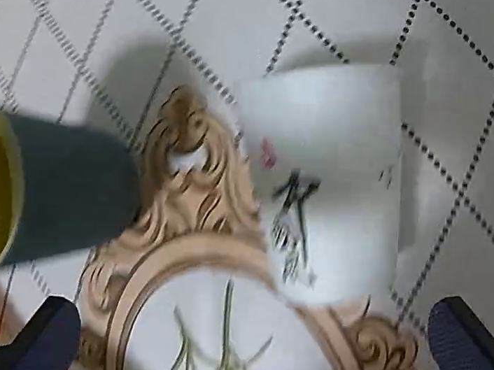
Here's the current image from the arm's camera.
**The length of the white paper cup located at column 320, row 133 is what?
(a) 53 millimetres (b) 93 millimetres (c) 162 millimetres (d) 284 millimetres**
(b)

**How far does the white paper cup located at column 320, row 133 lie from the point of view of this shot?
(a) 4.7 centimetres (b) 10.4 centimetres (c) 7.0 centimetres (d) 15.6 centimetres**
(d)

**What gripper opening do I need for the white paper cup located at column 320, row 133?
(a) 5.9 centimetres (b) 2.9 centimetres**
(a)

